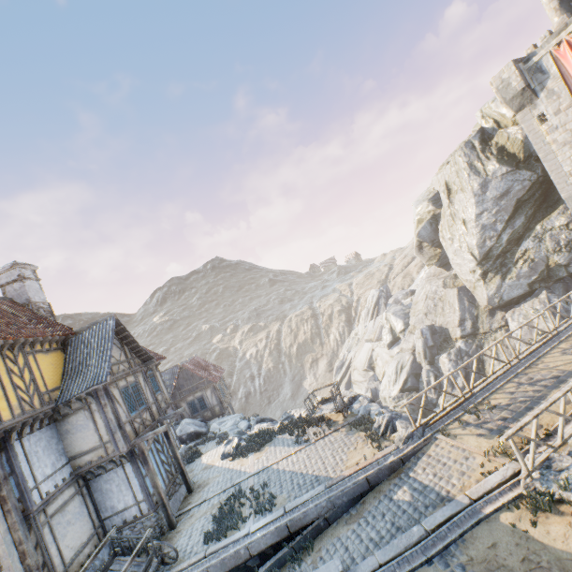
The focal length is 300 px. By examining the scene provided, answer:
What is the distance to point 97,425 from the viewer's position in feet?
42.0

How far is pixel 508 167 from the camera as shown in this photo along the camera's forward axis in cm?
2290

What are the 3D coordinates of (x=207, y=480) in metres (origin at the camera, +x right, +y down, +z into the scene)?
(-4.23, 10.49, 16.23)

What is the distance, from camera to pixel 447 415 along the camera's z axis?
1180cm

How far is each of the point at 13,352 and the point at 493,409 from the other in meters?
18.1

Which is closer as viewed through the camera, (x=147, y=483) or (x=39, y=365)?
(x=39, y=365)

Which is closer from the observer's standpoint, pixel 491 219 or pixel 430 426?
pixel 430 426

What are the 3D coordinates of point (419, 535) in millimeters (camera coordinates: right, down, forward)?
(3307, 6168, 7489)

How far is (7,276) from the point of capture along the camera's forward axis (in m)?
15.6

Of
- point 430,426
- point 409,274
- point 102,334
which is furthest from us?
point 409,274

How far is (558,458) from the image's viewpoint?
7.62 m

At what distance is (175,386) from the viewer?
28374 mm

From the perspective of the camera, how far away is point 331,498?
10.5 meters

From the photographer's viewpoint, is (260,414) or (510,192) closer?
(510,192)

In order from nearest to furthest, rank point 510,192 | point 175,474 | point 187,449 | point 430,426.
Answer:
point 430,426, point 175,474, point 187,449, point 510,192

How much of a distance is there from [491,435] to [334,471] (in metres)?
5.71

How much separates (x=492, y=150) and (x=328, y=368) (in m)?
38.2

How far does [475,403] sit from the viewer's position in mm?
11771

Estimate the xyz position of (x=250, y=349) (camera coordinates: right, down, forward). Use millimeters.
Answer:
(-8050, 14435, 68107)

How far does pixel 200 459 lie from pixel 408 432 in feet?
47.2

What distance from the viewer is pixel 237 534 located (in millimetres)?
10609

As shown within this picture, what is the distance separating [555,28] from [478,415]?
72.0 ft

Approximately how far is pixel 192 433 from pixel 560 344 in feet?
78.4
